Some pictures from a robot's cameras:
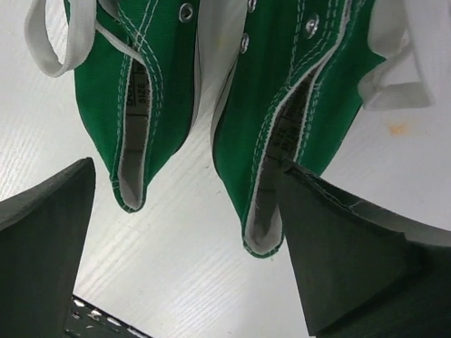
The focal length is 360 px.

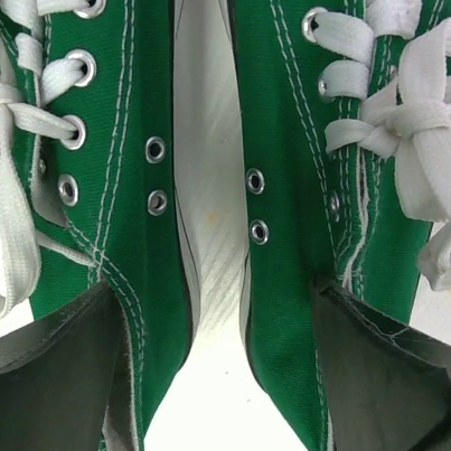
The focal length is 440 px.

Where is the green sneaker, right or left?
left
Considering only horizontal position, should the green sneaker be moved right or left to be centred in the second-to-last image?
left
